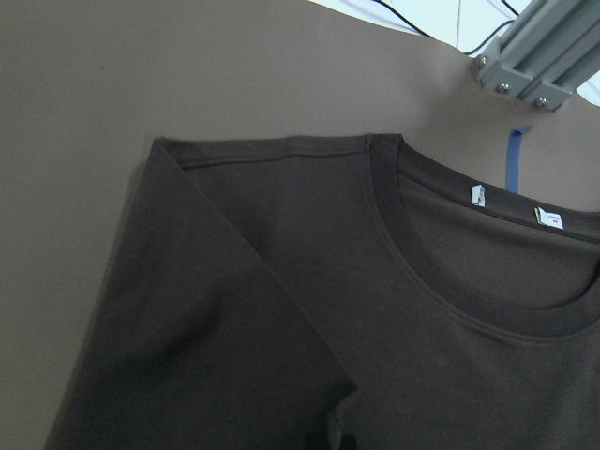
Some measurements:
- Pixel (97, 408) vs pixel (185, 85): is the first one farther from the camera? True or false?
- false
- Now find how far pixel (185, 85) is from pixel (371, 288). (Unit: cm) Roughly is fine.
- around 17 cm
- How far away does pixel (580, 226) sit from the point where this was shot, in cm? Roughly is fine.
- around 30 cm
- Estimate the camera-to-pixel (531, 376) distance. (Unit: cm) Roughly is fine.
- around 25 cm
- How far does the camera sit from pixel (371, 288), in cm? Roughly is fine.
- around 25 cm
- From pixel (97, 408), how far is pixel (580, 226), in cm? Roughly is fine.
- around 32 cm
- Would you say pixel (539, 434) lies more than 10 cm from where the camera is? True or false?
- true
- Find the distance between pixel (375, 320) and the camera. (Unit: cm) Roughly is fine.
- around 24 cm
